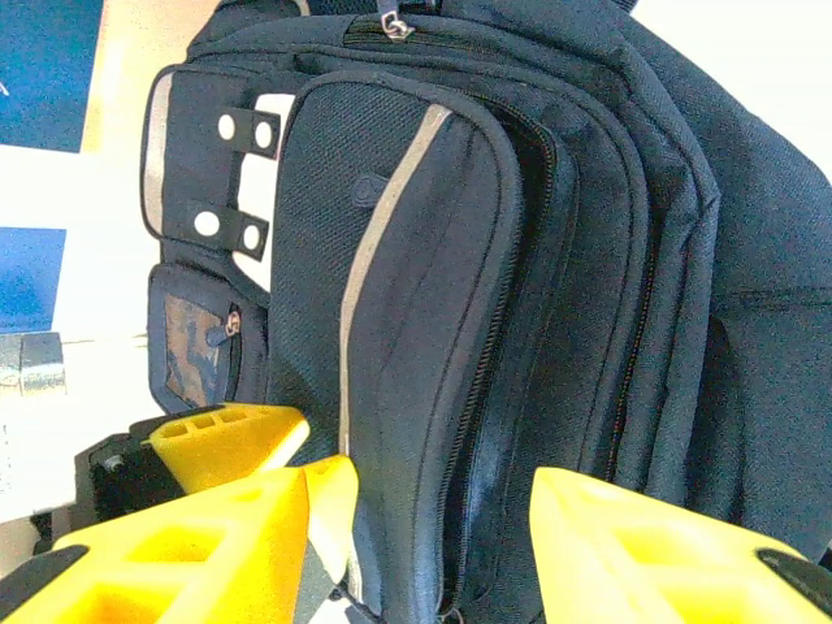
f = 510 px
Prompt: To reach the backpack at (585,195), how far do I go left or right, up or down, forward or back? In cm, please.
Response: right 5.9, up 2.8 and forward 11.2

